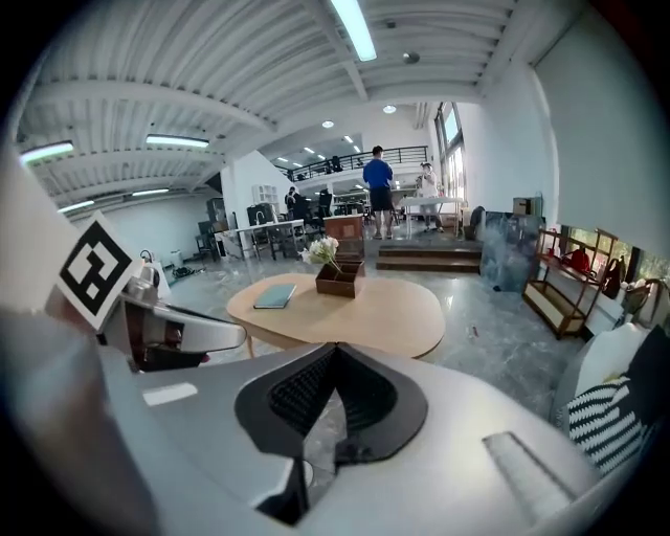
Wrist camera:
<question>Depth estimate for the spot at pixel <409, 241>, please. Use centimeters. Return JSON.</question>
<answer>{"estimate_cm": 265.7}</answer>
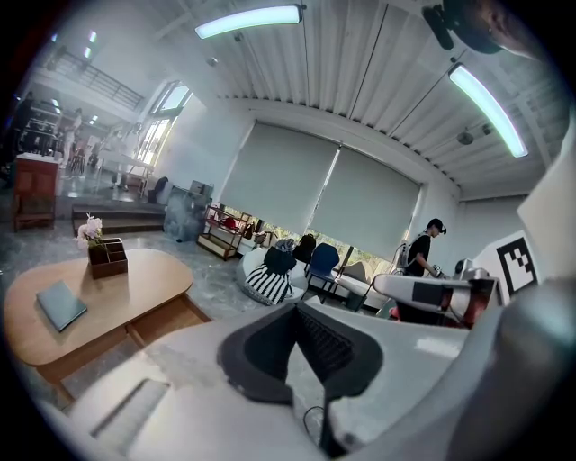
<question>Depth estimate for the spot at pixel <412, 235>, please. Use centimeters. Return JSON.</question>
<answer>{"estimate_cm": 195.1}</answer>
